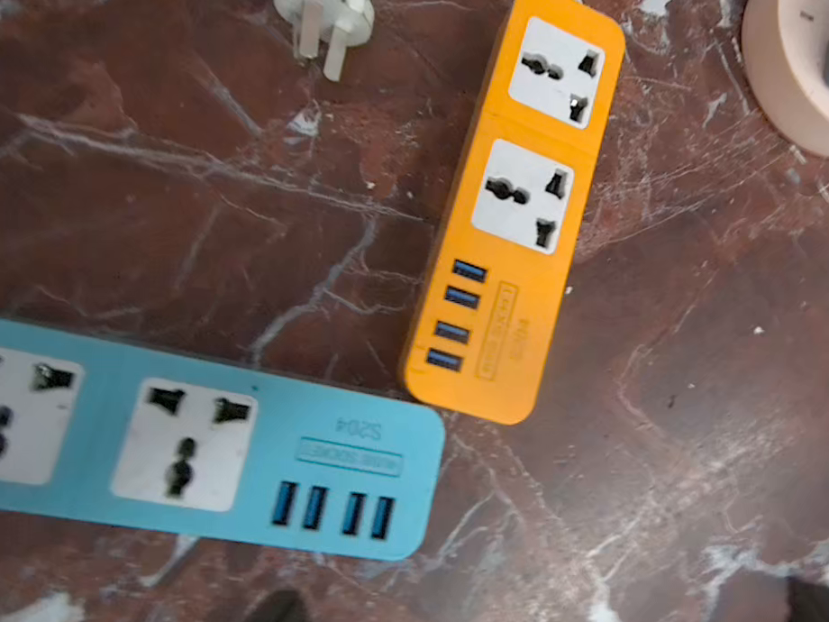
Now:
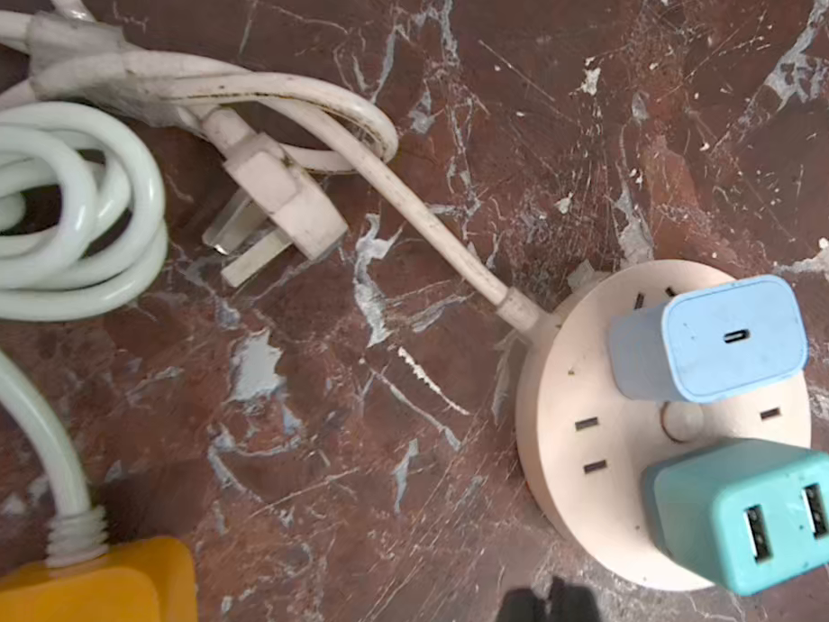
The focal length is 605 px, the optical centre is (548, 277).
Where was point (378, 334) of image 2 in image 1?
[724, 22]
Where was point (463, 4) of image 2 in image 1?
out of view
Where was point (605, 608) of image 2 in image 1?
[800, 263]
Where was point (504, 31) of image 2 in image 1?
out of view
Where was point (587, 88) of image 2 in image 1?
out of view
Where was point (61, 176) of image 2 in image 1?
out of view
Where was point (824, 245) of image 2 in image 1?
out of view
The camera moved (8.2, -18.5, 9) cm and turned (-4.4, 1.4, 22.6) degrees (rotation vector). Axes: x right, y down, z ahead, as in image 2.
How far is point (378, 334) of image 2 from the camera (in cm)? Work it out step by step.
In image 1: (724, 22)
Lens distortion: small, but non-square pixels can throw off triangulation
Depth by eye ~ 20.6 cm
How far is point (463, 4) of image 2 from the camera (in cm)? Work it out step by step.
In image 1: out of view, so can't triangulate
Depth by eye ~ 23.3 cm
